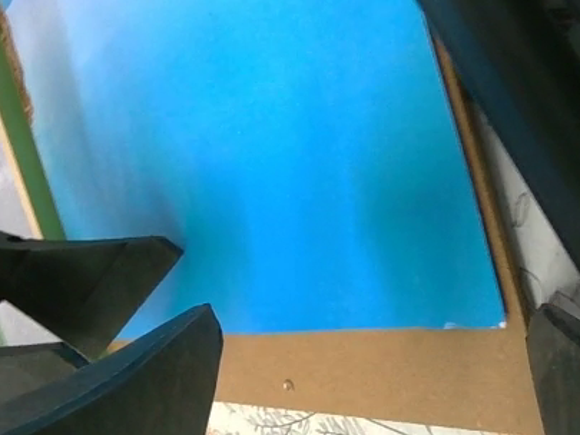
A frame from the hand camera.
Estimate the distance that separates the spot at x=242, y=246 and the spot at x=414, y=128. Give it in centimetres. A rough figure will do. Best guess: 10 cm.
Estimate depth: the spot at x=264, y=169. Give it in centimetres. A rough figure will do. About 22 cm.
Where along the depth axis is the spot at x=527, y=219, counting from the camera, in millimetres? It's roughly 143 mm from the lens.
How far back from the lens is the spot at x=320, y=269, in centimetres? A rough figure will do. 21 cm or so.
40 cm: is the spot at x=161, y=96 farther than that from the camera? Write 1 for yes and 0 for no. 0
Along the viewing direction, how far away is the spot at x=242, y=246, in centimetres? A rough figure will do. 24 cm from the camera.
